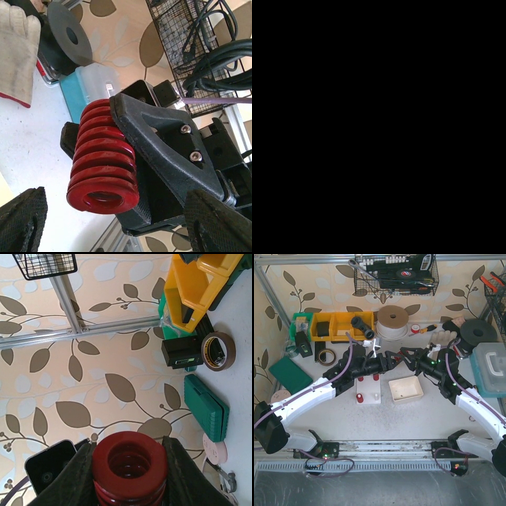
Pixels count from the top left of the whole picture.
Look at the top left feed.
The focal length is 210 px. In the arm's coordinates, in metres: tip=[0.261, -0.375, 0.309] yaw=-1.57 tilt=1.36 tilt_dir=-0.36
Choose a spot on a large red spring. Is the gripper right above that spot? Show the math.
Large red spring: at (103, 152)
Where the gripper would land: (118, 200)
Gap right in the image ≈ -0.020 m
Gap up in the image ≈ 0.014 m
Image right, in the arm's axes = (cos(yaw), sin(yaw)) = (cos(-1.57), sin(-1.57)) = (0.001, -1.000)
Image up, in the arm's axes = (-sin(yaw), cos(yaw)) = (1.000, 0.001)
Move = gap right × image right + gap up × image up = -0.020 × (0.001, -1.000) + 0.014 × (1.000, 0.001) = (0.014, 0.020) m
Target = tip + move = (0.261, -0.375) + (0.014, 0.020) = (0.275, -0.355) m
Length of the move = √(0.014² + 0.020²) = 0.024 m
Lined up (within 0.02 m)? 0.024 ≥ 0.02, so no
